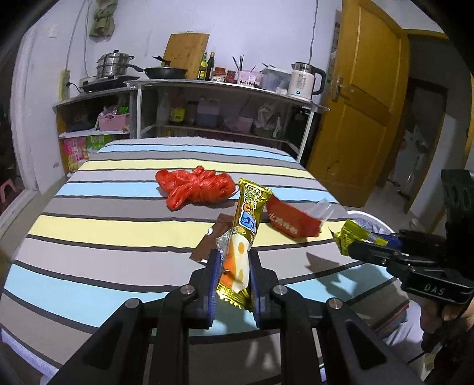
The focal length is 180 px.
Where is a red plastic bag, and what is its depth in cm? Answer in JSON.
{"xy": [200, 186], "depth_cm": 24.5}
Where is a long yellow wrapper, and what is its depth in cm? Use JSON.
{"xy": [233, 285], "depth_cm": 9.2}
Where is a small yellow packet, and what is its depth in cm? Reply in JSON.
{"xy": [351, 232], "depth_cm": 14.1}
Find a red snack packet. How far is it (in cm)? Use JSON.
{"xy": [293, 222], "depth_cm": 23.0}
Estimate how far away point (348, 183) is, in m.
1.279
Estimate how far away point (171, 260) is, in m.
0.181
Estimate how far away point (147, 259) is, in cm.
17.4
